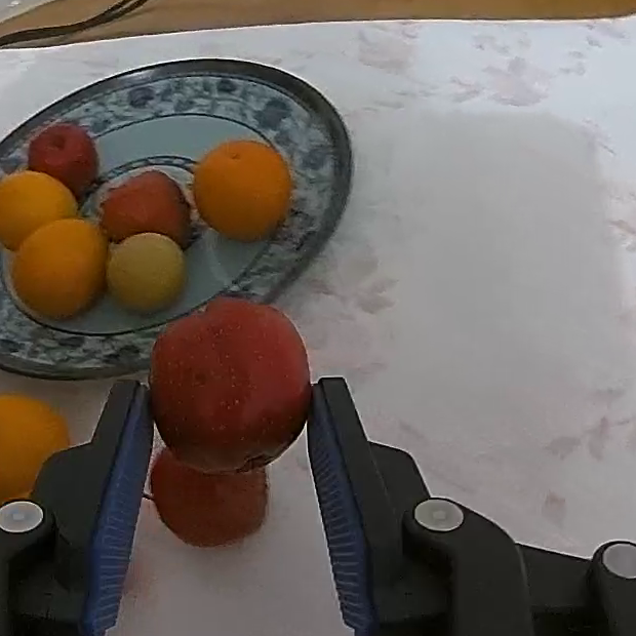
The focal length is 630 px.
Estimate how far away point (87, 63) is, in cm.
38.2
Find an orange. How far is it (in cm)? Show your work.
Position in the image: (240, 182)
Edges: (242, 141), (242, 240)
Size in the image = 240 - 141 = 99 px
Physical size ~ 3.4 cm
Distance = focal length * physical size / size in the image = 630 * 3.4 / 99 = 21.6 cm
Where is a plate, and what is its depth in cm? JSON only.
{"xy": [160, 117], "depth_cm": 29.6}
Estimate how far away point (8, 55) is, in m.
0.422
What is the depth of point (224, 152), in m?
0.216
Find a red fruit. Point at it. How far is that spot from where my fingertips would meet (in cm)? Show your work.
Where the fingertips would meet: at (237, 409), depth ~ 12.9 cm
Red fruit: at (229, 367), depth ~ 11.0 cm
Forward = object depth - fingertip depth = 11.0 - 12.9 = -1.9 cm
Right of the fingertips ~ -0.2 cm
Down from the fingertips ~ -1.3 cm
Straight-line distance = sqrt(forward**2 + right**2 + down**2) = sqrt((-1.9)**2 + (-0.2)**2 + (-1.3)**2) = 2.3 cm
